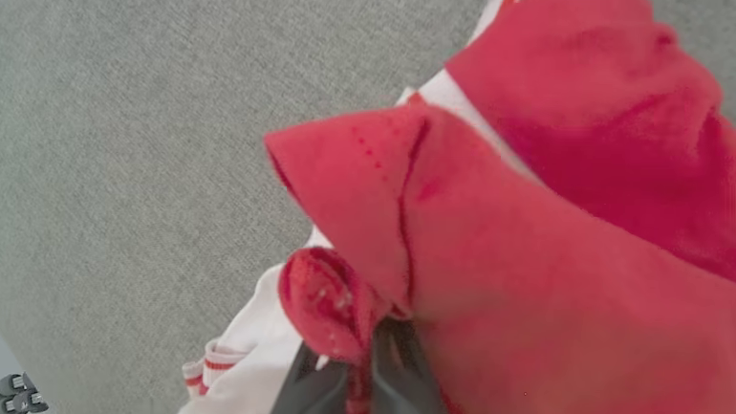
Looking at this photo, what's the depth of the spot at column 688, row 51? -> 12.7 cm
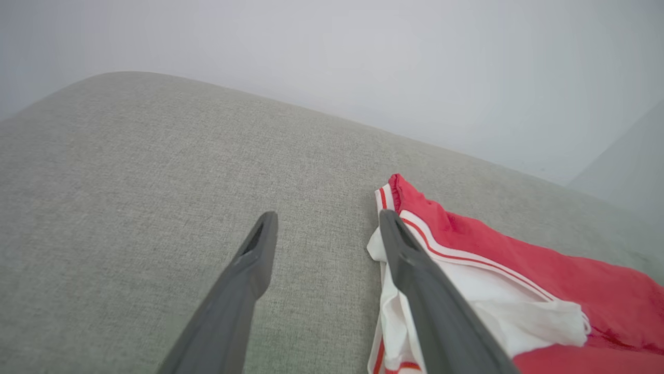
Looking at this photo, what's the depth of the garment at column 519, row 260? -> 21.0 cm
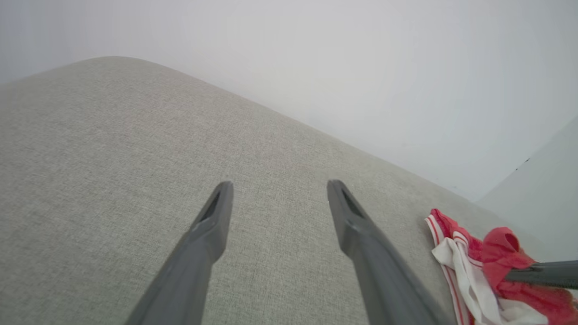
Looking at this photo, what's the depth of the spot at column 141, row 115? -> 27.2 cm
